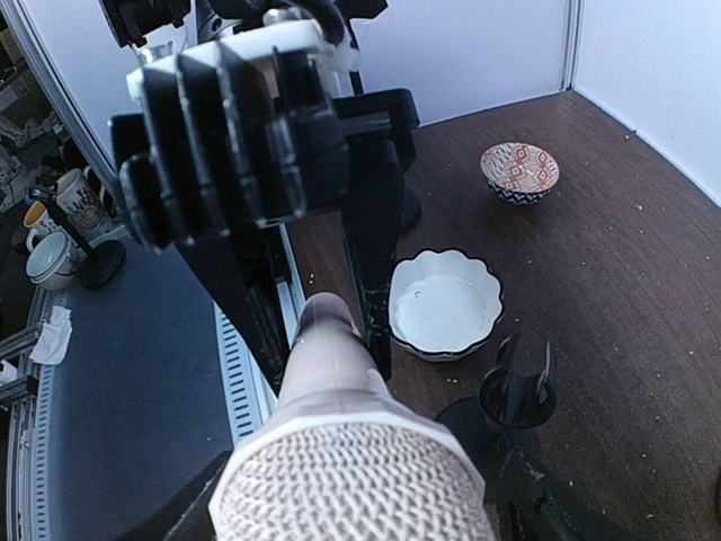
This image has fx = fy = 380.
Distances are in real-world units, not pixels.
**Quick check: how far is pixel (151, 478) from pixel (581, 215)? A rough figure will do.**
Estimated: 0.68 m.

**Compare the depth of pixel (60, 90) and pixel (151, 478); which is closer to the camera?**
Pixel (151, 478) is nearer the lens.

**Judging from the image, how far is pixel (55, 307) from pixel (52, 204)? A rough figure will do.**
Roughly 0.21 m.

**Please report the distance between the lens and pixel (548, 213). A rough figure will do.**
I'd say 0.52 m.

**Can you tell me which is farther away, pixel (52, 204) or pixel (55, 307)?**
I think pixel (55, 307).

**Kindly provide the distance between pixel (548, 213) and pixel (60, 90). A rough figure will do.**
Best guess: 0.80 m.

